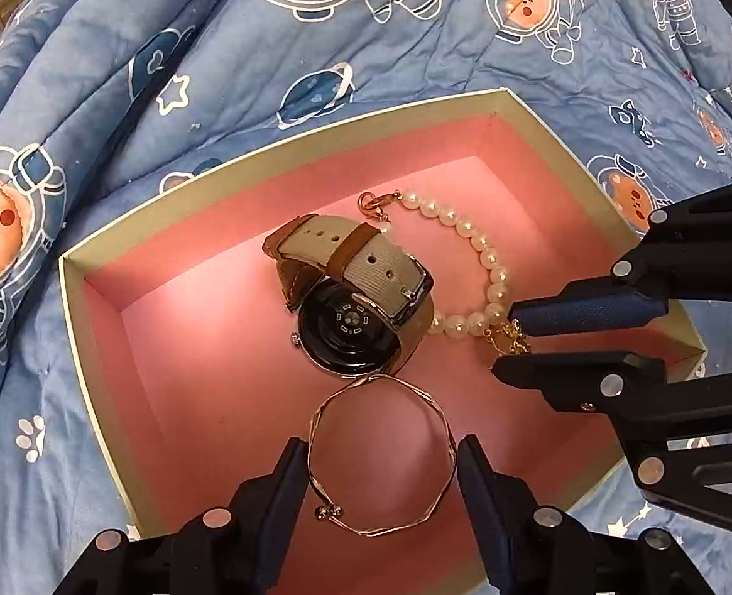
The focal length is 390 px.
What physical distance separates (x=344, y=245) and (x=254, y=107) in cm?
13.4

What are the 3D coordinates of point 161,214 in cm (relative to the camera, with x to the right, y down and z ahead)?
(-7.1, -3.1, 11.9)

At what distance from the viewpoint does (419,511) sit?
125 millimetres

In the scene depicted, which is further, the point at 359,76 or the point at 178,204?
the point at 359,76

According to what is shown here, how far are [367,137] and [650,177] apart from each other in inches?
8.74

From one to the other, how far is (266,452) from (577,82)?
32.8cm

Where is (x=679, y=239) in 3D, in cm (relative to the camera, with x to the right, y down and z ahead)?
(10.7, -2.4, 10.0)

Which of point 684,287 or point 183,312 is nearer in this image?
point 684,287

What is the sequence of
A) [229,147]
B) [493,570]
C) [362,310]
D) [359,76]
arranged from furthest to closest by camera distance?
[359,76], [229,147], [362,310], [493,570]

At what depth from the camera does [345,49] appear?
0.603ft

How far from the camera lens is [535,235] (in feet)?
0.597

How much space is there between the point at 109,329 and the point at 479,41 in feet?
0.864

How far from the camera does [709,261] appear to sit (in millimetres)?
82

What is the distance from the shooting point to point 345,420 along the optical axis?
0.137 metres

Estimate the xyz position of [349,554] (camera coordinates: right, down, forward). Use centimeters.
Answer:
(-0.7, 9.1, 11.5)

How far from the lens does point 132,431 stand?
3.95 inches

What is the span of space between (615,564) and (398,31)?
0.834 feet

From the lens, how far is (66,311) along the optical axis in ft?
0.303

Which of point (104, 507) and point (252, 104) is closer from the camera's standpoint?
point (104, 507)

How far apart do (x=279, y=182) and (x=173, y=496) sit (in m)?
0.119

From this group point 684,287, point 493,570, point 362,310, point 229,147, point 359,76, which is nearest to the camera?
point 493,570

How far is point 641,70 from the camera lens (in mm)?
253

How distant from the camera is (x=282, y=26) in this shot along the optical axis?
0.155m
